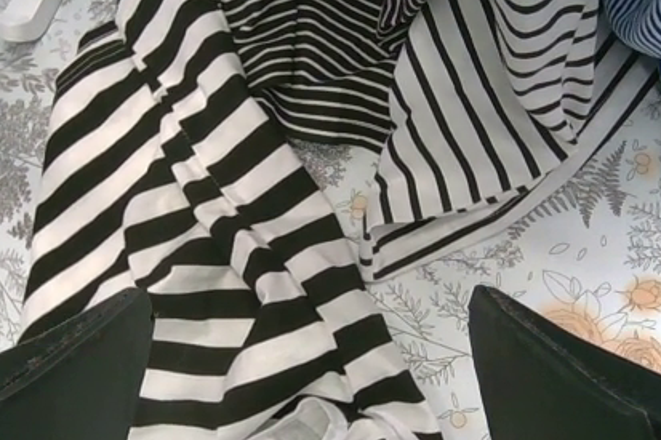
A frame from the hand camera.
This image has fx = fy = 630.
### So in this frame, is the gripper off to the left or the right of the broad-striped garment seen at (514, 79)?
left

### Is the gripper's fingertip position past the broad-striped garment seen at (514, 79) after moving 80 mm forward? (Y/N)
N.

